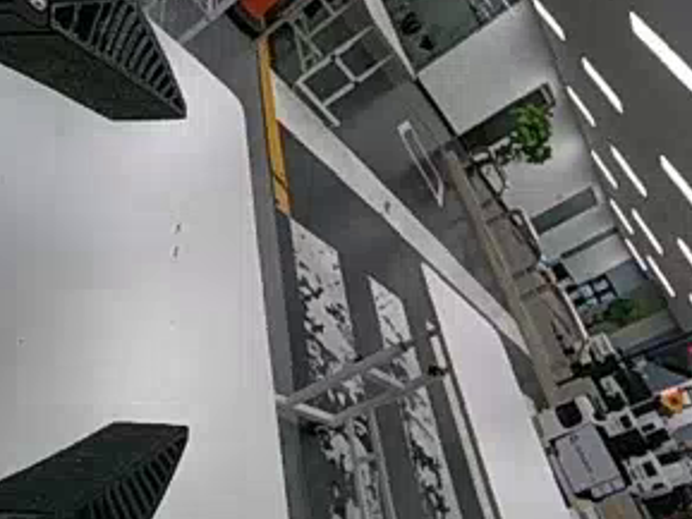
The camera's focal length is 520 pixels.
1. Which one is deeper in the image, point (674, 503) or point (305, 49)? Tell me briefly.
point (674, 503)
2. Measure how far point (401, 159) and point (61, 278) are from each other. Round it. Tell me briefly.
Somewhere around 5.1 meters.
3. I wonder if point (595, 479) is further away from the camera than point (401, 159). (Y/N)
N.
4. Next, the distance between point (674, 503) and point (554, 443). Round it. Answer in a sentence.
They're about 5.7 meters apart.
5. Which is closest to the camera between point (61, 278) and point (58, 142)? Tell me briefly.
Going with point (61, 278).
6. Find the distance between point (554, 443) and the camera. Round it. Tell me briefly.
Estimated at 3.6 meters.
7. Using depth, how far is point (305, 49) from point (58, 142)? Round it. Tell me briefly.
roughly 3.8 meters
